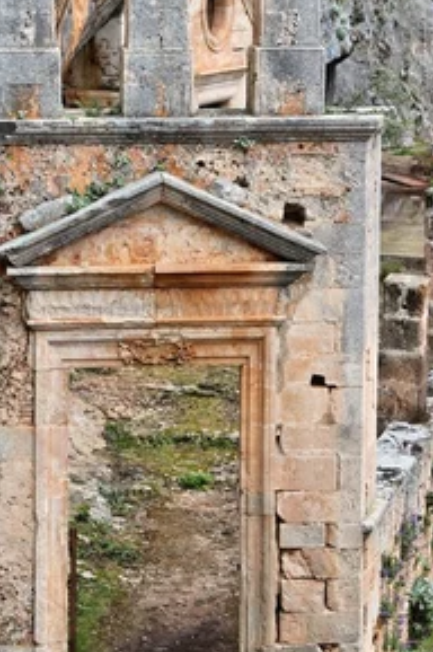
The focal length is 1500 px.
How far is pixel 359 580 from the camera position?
910cm

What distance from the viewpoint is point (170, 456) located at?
15262 millimetres

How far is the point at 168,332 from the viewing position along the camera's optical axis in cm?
877

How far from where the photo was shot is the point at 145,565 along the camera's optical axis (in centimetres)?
1233

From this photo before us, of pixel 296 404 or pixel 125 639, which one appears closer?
pixel 296 404

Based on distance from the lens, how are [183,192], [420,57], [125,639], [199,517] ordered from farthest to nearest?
[420,57], [199,517], [125,639], [183,192]

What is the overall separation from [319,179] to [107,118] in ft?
4.16

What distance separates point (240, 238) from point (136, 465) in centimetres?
669

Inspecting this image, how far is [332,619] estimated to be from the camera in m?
9.14

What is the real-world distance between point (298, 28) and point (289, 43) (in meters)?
0.11

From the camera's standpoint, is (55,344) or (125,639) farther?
(125,639)

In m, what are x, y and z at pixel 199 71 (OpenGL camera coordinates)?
(-0.28, 4.29, -25.22)

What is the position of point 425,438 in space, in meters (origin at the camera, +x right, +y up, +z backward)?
(1.62, -0.87, -11.83)

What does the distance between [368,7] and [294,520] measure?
2829 cm

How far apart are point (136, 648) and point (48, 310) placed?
3134 millimetres

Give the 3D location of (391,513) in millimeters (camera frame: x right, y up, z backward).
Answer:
(1152, -1235, -10092)

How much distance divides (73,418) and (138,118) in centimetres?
780

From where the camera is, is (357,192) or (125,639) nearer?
(357,192)

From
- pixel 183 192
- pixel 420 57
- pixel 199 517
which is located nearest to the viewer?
pixel 183 192

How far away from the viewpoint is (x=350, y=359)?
8866 mm

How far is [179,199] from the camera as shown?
8.43 m

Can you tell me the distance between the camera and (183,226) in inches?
337

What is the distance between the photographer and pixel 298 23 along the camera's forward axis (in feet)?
28.8
